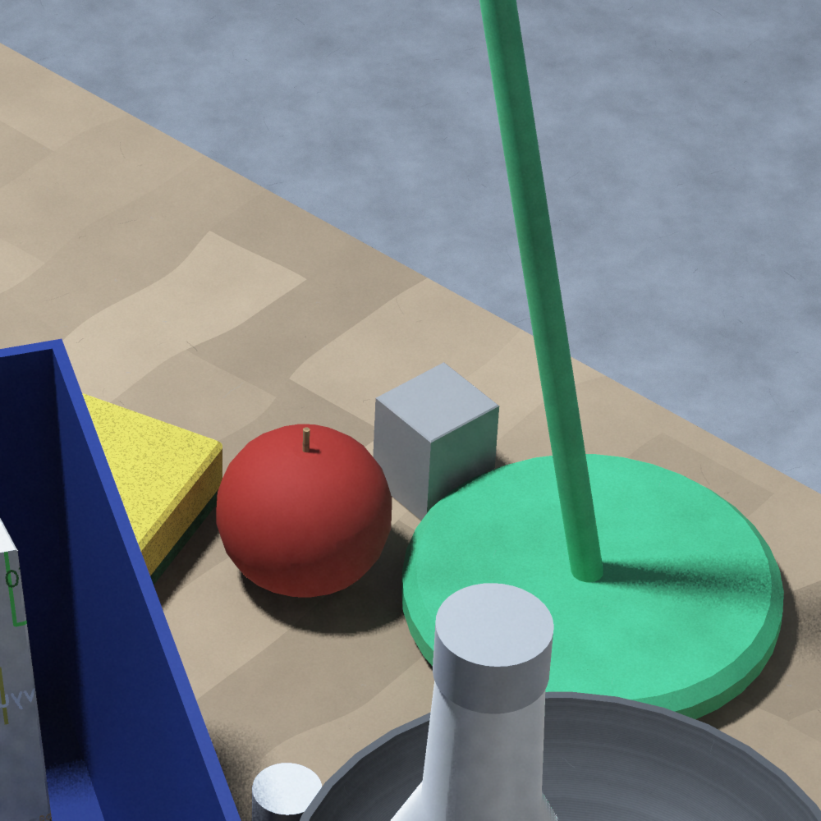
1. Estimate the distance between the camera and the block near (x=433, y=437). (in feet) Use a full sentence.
The camera sees the block near (x=433, y=437) at a depth of 4.4 feet.
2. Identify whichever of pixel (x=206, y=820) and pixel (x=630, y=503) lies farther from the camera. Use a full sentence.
Checking pixel (x=206, y=820) against pixel (x=630, y=503), the farther from the camera turns out to be pixel (x=630, y=503).
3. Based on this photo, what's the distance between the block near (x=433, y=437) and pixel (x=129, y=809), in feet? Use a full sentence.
Going straight from the block near (x=433, y=437) to pixel (x=129, y=809) covers 0.7 feet.
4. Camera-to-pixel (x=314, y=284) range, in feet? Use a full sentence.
Pixel (x=314, y=284) is at a depth of 4.8 feet.
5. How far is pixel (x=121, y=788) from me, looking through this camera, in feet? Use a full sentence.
The distance between the lens and pixel (x=121, y=788) is 3.9 feet.
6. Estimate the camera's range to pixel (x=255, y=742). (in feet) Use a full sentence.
The estimated depth of pixel (x=255, y=742) from the camera is 4.2 feet.
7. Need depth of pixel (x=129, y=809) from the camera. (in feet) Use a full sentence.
In this image, the depth of pixel (x=129, y=809) is roughly 3.9 feet.
